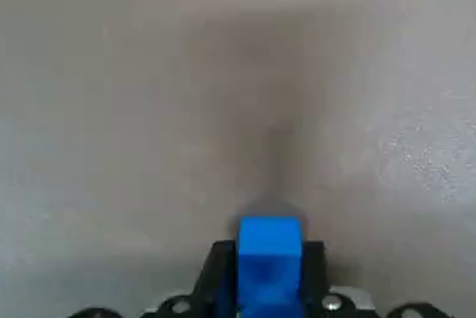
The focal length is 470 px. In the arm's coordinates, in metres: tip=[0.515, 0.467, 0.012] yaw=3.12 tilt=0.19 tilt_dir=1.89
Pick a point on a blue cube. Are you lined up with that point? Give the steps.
Blue cube: pixel (269, 274)
Spot straight below the gripper: (272, 261)
Offset right in the picture ≈ -0.001 m
Offset up in the picture ≈ 0.011 m (measured parallel to the ground, though from here the point appears below the landing spot)
Picture right, in the arm's axes = (cos(yaw), sin(yaw)) = (cos(3.12), sin(3.12)) = (-1.000, 0.022)
Picture up, in the arm's axes = (-sin(yaw), cos(yaw)) = (-0.022, -1.000)
Move = offset right * picture right + offset up * picture up = -0.001 * (-1.000, 0.022) + 0.011 * (-0.022, -1.000) = (0.001, -0.011) m
New position = tip + move = (0.515, 0.467) + (0.001, -0.011) = (0.516, 0.456) m
Distance to move = sqrt(0.001^2 + (-0.011)^2) = 0.011 m
Lined up (within 0.02 m)? 0.011 < 0.02, so yes
